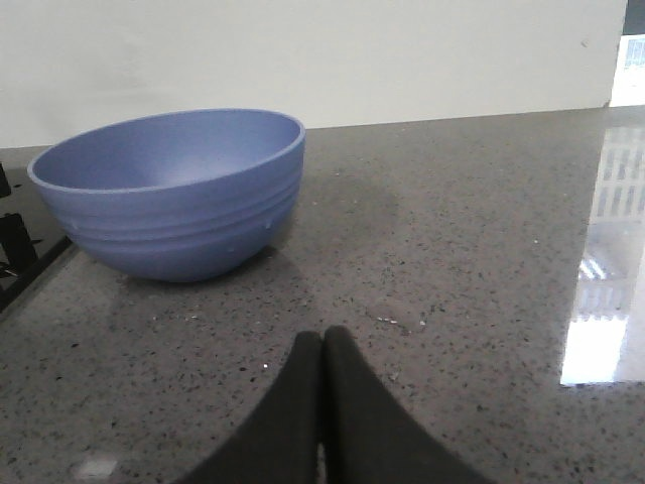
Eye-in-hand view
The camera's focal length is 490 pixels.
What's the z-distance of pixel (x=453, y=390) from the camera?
0.197 m
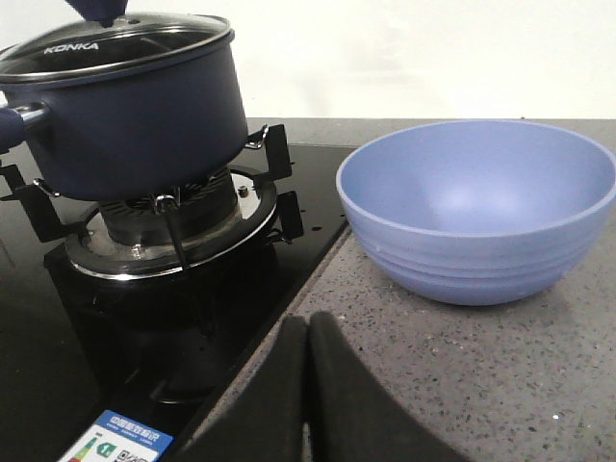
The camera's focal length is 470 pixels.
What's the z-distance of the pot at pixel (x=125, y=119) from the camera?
0.292 m
